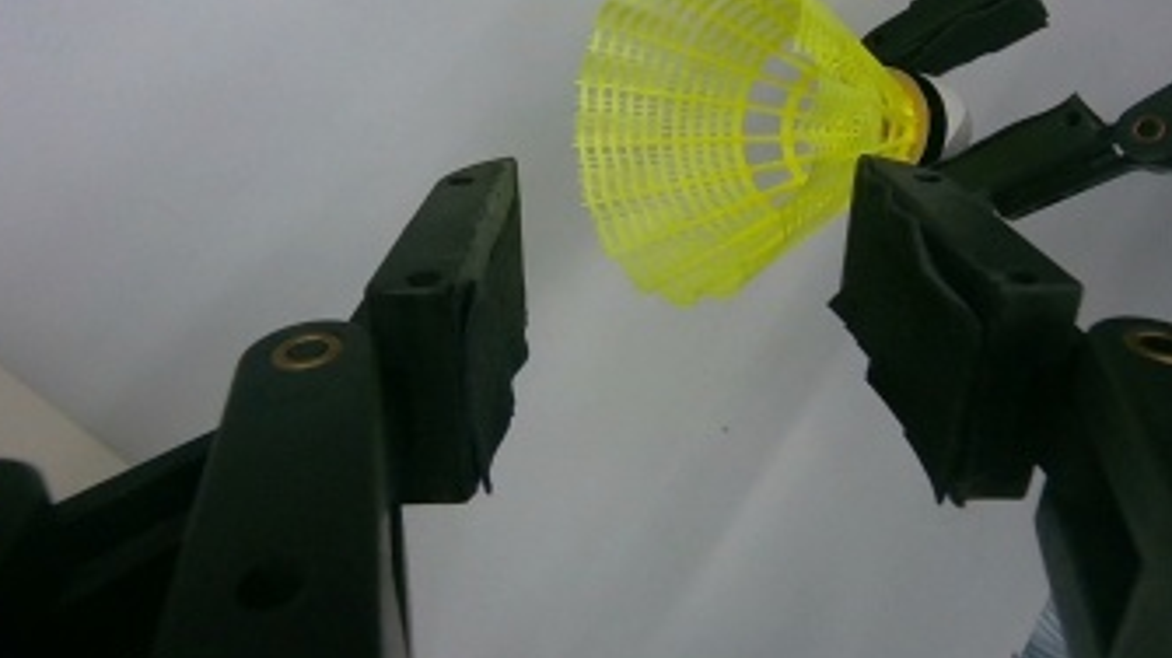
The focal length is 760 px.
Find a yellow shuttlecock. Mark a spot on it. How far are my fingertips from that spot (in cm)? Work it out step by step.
Where the fingertips would meet: pixel (701, 262), depth: about 11.2 cm
Yellow shuttlecock: pixel (739, 96), depth: about 14.5 cm
Forward = object depth - fingertip depth = 14.5 - 11.2 = 3.3 cm
Right of the fingertips: about 1.0 cm
Down from the fingertips: about -3.1 cm
Total distance = sqrt(forward^2 + right^2 + down^2) = sqrt(3.3^2 + 1.0^2 + (-3.1)^2) = 4.6 cm
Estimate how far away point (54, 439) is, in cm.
19.2
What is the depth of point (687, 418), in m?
0.230
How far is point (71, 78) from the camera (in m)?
0.213
